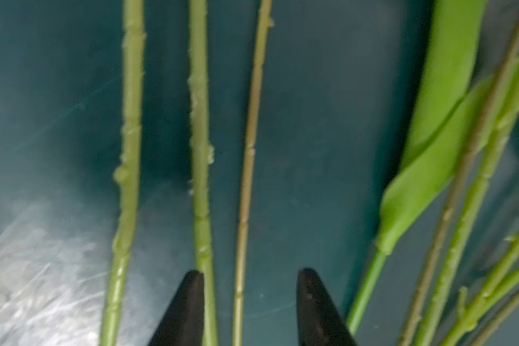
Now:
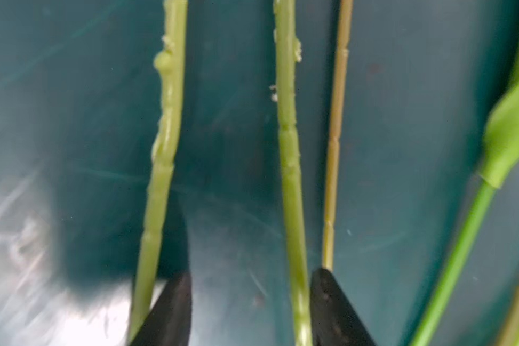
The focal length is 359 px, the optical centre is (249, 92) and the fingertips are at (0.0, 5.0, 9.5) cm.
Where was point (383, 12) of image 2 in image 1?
[286, 116]
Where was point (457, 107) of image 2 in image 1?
[356, 187]
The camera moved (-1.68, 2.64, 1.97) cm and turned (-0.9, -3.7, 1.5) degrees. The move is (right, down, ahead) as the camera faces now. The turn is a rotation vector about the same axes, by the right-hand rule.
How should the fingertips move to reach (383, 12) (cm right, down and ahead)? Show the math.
Match in image 1: (286, 116)
Lens distortion: small
Without the rotation = (286, 116) rotated by (0.9, 3.7, -1.5) degrees = (310, 109)
Disparity in y = 109 − 12 = 97 px
Pixels from centre = 109 − 92 = 17 px
Depth = (focal length × move down − pixels from centre × move ahead) / disparity = (359 × 2.64 − 17 × 1.97) / 97 = (947.76 − 33.49) / 97 = 914.27 / 97 = 9.4 cm
Right of the camera = (x − centre x) × depth / focal length = (383 − 249) × 9.4 / 359 = 3.5 cm
Down from the camera = (y − centre y) × depth / focal length = (12 − 92) × 9.4 / 359 = -2.1 cm
From the fingertips = (right, down, depth) − fingertips = (3.5, -2.1, 9.4) − (0.0, 5.0, 9.5) = (3.5, -7.1, -0.1) cm
Would the fingertips close on that exact spot? no
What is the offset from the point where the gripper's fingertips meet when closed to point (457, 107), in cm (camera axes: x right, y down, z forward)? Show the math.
Match in image 1: (356, 187)
Lens distortion: small
Without the rotation = (356, 187) rotated by (0.9, 3.7, -1.5) degrees = (384, 180)
Disparity in x = 384 − 457 = -73 px
Pixels from centre = 384 − 249 = 135 px
Depth = (focal length × move right − pixels from centre × move ahead) / disparity = (359 × (-1.68) − 135 × 1.97) / (-73) = (-603.12 − 265.95) / (-73) = -869.07 / (-73) = 11.9 cm
Right of the camera = (x − centre x) × depth / focal length = (457 − 249) × 11.9 / 359 = 6.9 cm
Down from the camera = (y − centre y) × depth / focal length = (107 − 92) × 11.9 / 359 = 0.5 cm
From the fingertips = (right, down, depth) − fingertips = (6.9, 0.5, 11.9) − (0.0, 5.0, 9.5) = (6.9, -4.5, 2.4) cm
Would the fingertips close on that exact spot? no
